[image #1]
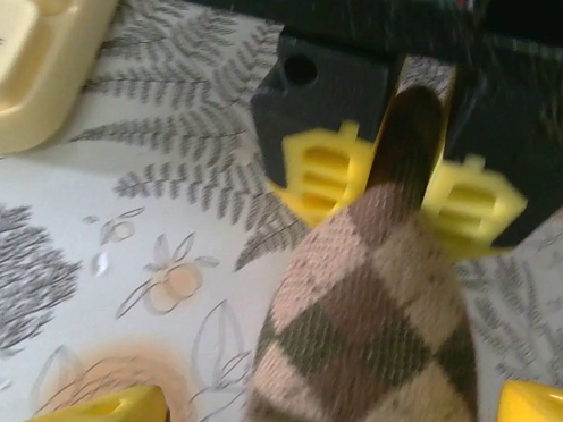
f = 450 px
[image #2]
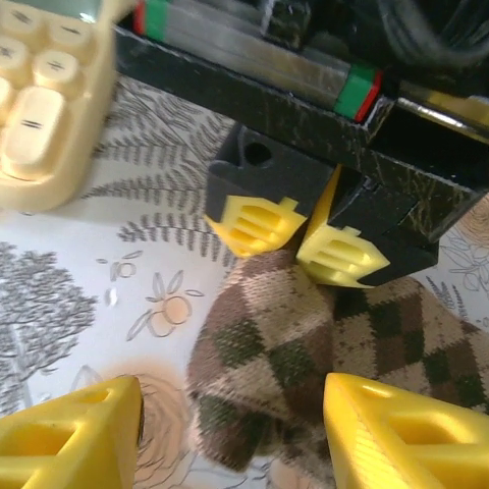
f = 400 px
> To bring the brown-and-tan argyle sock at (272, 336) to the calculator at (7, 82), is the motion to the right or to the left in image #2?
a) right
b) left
b
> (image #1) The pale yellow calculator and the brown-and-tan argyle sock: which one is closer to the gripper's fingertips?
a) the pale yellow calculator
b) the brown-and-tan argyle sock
b
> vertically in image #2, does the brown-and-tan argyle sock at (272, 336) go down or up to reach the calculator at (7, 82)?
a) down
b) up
b
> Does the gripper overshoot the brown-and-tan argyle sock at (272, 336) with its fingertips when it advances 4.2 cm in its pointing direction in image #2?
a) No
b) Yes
b
